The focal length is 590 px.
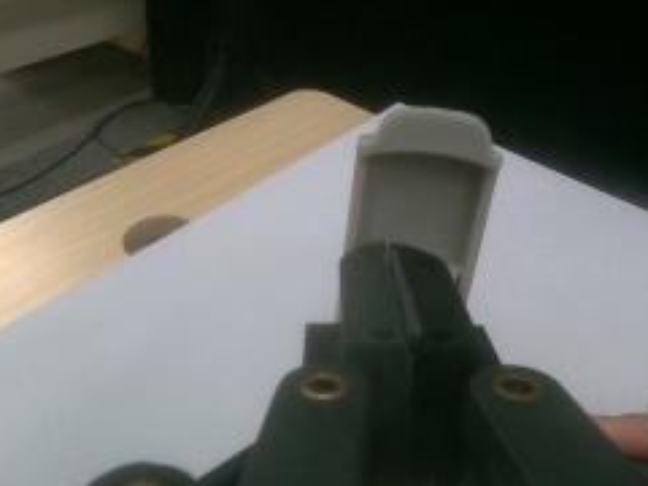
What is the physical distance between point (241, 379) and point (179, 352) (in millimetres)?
35

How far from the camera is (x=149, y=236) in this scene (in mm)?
382

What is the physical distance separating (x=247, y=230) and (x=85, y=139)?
4.548 ft

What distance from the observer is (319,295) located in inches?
12.90

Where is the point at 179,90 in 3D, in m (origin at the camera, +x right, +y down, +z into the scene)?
(-0.371, -0.392, 1.517)

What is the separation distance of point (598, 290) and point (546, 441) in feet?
1.072

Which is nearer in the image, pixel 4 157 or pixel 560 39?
pixel 560 39

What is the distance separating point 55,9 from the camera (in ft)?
4.559

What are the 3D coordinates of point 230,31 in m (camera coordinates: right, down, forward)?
(-0.196, -0.446, 1.243)

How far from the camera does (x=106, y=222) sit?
1.275 feet

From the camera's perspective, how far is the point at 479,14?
2.588ft

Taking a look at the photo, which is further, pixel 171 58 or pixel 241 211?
pixel 171 58

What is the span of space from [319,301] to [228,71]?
3.634ft

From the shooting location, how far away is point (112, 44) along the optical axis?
2.008 m

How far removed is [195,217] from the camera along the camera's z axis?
40.3 centimetres

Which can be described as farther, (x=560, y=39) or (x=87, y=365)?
(x=560, y=39)

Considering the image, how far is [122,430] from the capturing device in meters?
0.253
